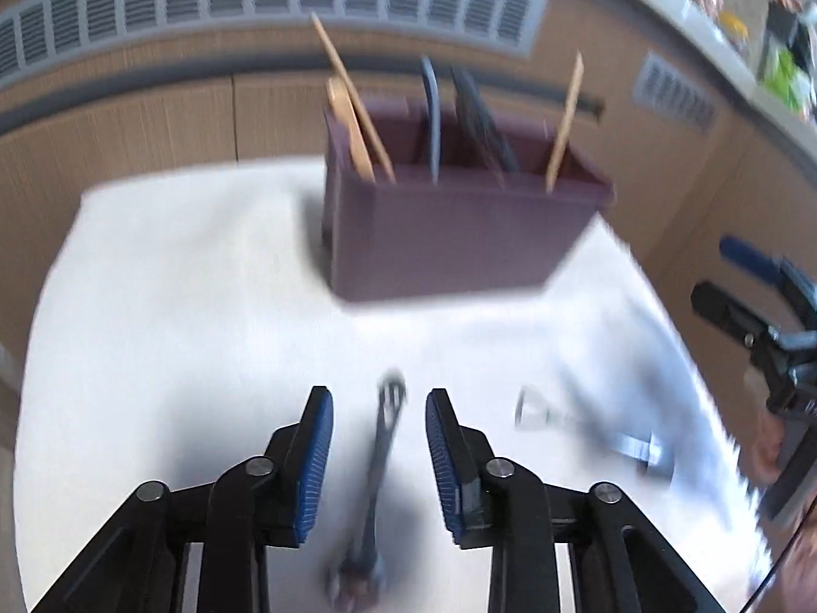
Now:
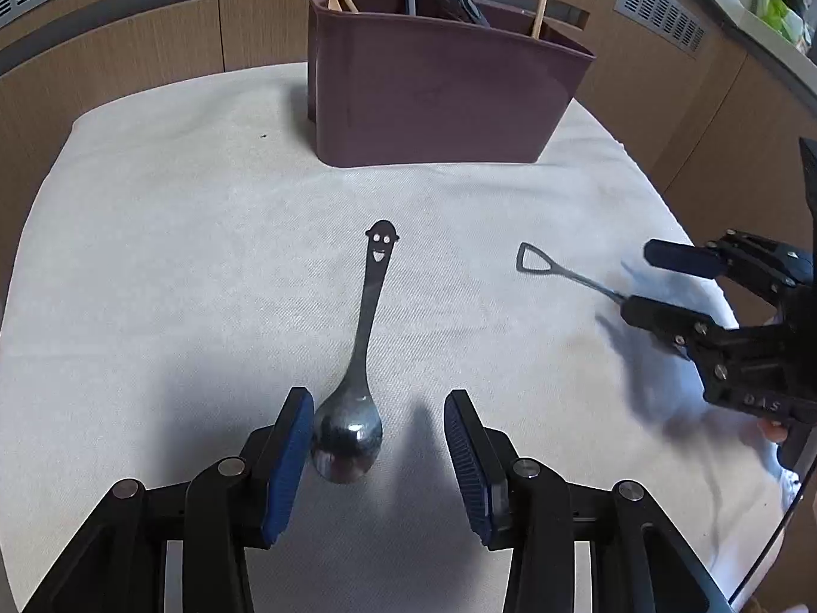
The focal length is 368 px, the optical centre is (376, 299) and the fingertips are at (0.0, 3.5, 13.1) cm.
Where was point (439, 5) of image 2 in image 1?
[462, 137]
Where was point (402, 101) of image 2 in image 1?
[419, 256]
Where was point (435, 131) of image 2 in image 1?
[448, 277]
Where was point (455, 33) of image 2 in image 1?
[475, 198]
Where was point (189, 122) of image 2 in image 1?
[202, 228]
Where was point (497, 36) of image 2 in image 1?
[516, 197]
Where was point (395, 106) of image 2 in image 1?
[412, 259]
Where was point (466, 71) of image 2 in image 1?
[485, 228]
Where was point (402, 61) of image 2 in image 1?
[423, 222]
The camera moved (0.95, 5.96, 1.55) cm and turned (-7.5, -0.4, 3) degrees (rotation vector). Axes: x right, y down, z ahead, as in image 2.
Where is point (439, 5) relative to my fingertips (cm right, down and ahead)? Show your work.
Match in image 1: (462, 137)
Lens distortion: too large to triangulate
Depth by eye ≈ 18.8 cm
Right of the camera ≈ 4.3 cm
Down from the camera ≈ -20.0 cm
Offset = (right, down, depth) − fingertips = (4.3, -20.0, 18.8) − (0.0, 3.5, 13.1) = (4.3, -23.5, 5.7) cm
Is that point where the fingertips would close? no
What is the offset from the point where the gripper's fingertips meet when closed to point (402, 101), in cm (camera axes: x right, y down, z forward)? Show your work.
Match in image 1: (419, 256)
Lens distortion: too large to triangulate
Depth by eye ≈ 19.0 cm
Right of the camera ≈ 1.5 cm
Down from the camera ≈ -11.4 cm
Offset = (right, down, depth) − fingertips = (1.5, -11.4, 19.0) − (0.0, 3.5, 13.1) = (1.5, -14.9, 5.9) cm
Is that point where the fingertips would close? no
